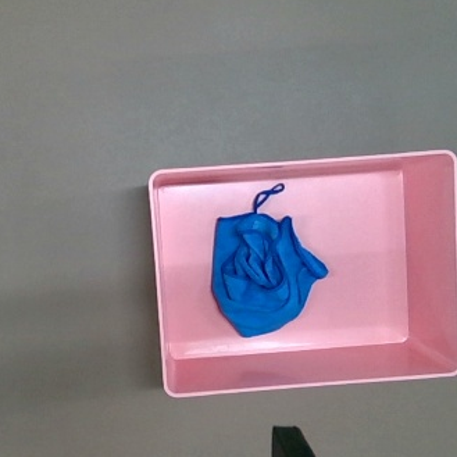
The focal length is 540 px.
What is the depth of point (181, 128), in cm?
64.6
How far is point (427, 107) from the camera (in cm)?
64.4
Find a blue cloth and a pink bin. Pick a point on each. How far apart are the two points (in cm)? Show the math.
Blue cloth: pixel (261, 272), depth ≈ 62.3 cm
Pink bin: pixel (431, 256), depth ≈ 60.7 cm
Gap in the image plane ≈ 19.1 cm
Depth gap = 62.3 - 60.7 = 1.6 cm
Total distance = √(gap in the image plane² + depth gap²) = √(19.1² + 1.6²) = 19.2 cm
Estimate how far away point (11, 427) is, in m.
0.677
